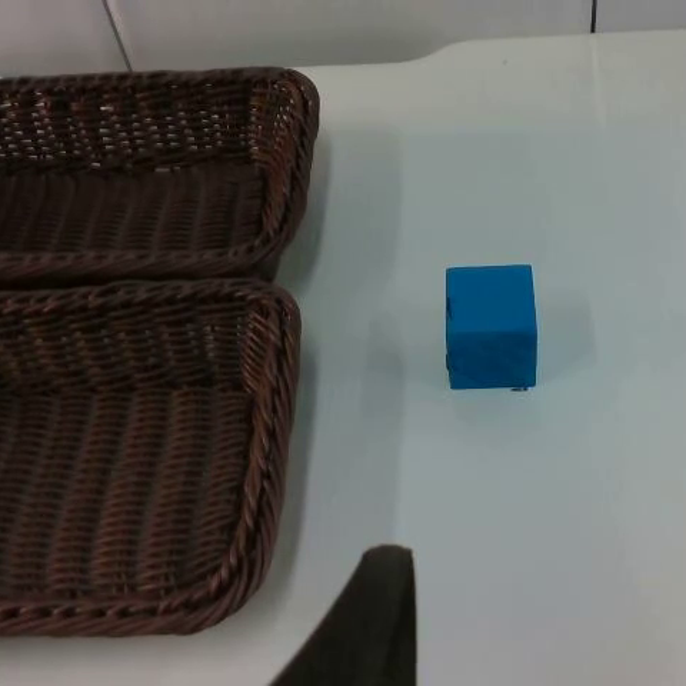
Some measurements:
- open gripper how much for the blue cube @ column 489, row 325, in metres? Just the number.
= 0.05
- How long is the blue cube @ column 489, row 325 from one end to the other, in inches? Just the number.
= 3
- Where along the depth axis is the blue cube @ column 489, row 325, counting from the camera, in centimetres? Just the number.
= 45
